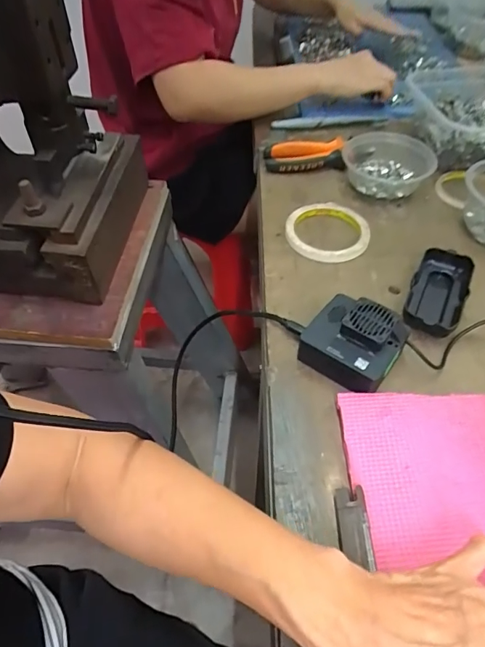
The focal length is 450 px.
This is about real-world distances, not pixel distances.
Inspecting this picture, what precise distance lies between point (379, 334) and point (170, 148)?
0.57 meters

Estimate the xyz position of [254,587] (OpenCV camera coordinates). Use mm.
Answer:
(7, 147, 250)

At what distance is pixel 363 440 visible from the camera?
359mm

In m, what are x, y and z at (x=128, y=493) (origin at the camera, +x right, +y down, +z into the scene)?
(-0.073, 0.109, 0.290)

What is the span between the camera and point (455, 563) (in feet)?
0.86

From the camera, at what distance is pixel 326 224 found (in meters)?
0.54

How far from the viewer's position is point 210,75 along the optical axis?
59.2cm

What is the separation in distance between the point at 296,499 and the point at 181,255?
48.7 centimetres

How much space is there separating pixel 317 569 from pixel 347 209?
0.42 meters

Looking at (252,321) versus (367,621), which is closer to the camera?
(367,621)

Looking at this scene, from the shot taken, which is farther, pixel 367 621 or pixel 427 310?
pixel 427 310

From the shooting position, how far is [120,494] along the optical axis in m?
0.29

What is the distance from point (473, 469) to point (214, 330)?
1.919 ft

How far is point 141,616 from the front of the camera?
453 mm

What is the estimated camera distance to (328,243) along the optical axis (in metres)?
0.53

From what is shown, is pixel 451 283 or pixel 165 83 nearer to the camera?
pixel 451 283

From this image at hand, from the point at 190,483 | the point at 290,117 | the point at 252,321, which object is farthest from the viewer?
the point at 252,321

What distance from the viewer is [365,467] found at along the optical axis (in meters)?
0.35

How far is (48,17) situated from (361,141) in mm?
384

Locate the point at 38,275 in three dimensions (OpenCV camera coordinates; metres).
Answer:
(-0.219, -0.051, 0.483)

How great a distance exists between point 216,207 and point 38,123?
463 mm

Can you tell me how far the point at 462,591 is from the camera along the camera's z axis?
0.24m

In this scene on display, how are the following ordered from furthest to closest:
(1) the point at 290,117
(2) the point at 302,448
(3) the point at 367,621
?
1. (1) the point at 290,117
2. (2) the point at 302,448
3. (3) the point at 367,621
